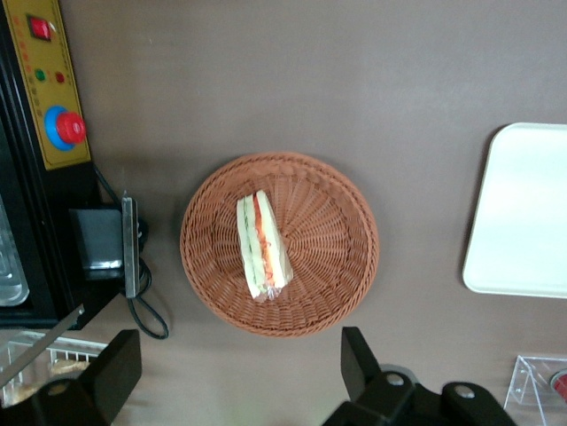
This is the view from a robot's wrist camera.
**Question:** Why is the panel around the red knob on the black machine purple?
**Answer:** It's actually yellow, not purple.

**Question:** In this picture, how far from the camera is the tray seen at (518, 209) (inches)? Tell me briefly.
**Answer:** Looks like 20.4 inches.

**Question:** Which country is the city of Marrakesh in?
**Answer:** Morocco

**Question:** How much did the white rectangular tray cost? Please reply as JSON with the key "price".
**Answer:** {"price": "can't tell from the photo"}

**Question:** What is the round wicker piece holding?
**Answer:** A wrapped sandwich

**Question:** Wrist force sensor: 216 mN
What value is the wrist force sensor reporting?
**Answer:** The wrist force sensor reports 216 mN.

